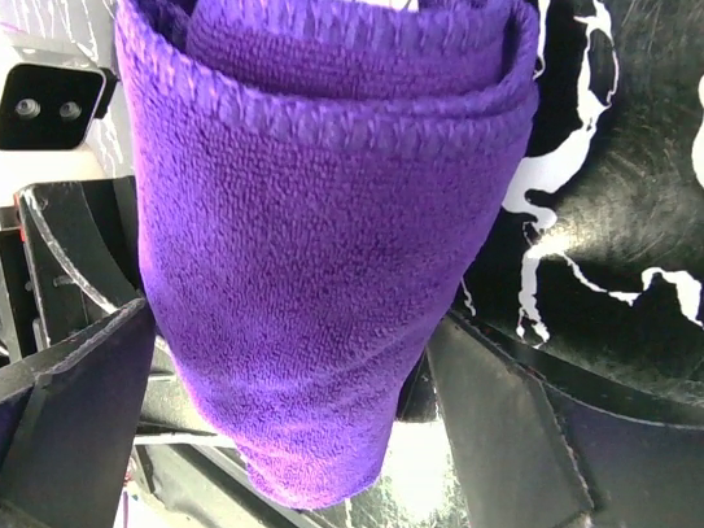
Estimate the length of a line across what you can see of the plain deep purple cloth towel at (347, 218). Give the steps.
Actual size ≈ 6.6 cm
Endpoints: (139, 236), (499, 206)
Size in the image = √((499 − 139)² + (236 − 206)²) = 361 px
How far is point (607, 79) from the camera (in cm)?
10.1
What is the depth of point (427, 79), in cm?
6.9
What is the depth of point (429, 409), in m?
0.17
